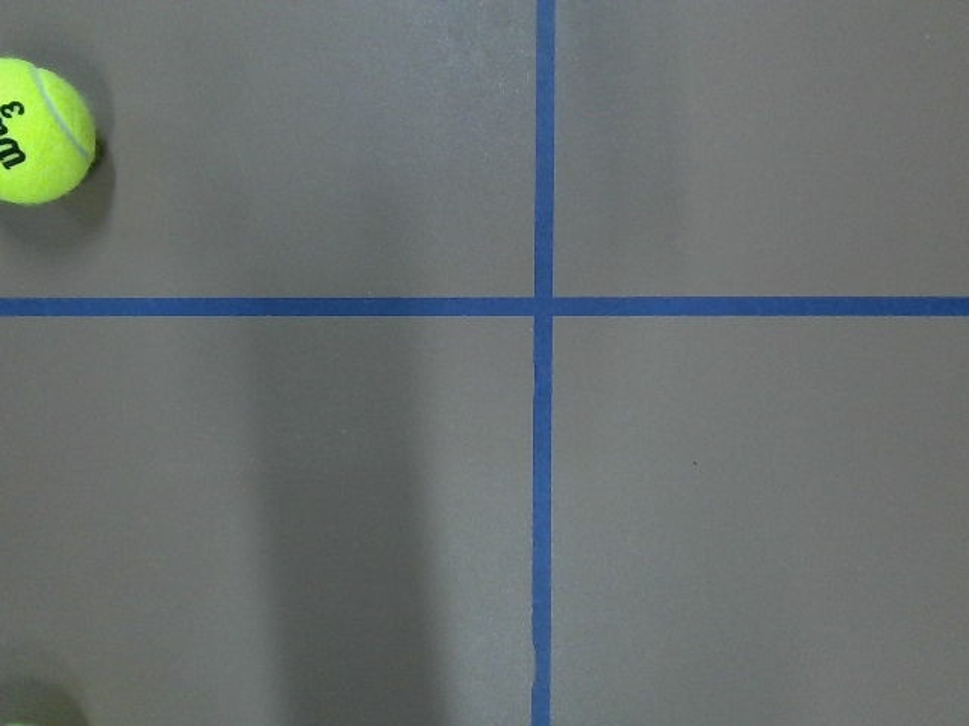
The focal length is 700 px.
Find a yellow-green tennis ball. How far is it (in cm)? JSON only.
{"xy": [49, 142], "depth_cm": 32.7}
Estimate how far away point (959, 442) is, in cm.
37.1
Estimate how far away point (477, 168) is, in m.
0.374
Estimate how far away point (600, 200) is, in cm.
37.3
